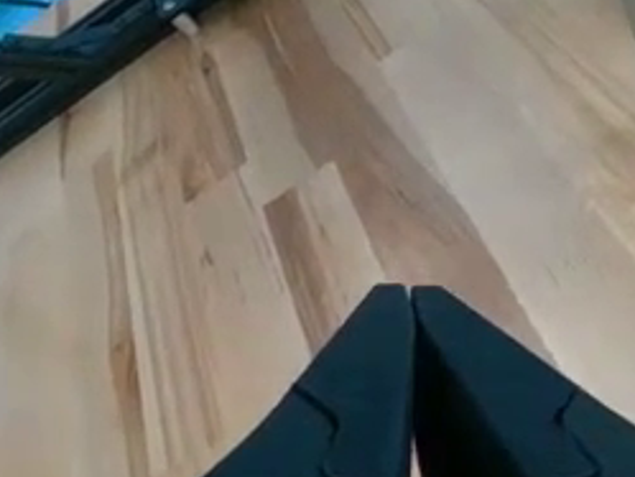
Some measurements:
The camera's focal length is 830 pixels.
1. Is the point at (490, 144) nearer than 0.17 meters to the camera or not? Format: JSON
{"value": false}
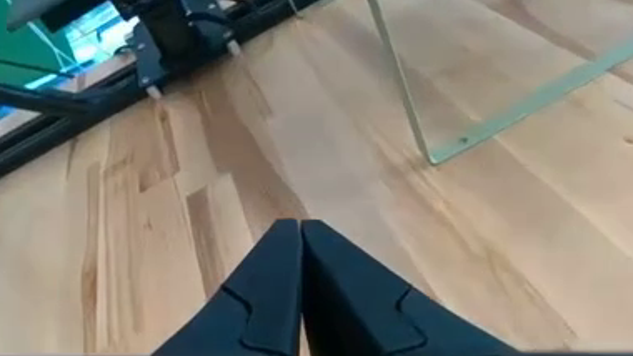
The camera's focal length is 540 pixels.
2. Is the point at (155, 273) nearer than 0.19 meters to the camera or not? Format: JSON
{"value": false}
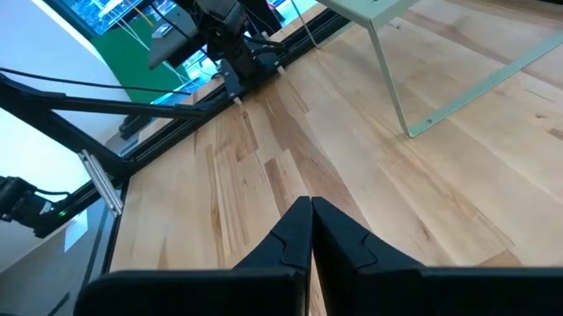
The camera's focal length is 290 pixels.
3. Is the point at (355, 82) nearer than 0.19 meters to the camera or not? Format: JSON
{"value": false}
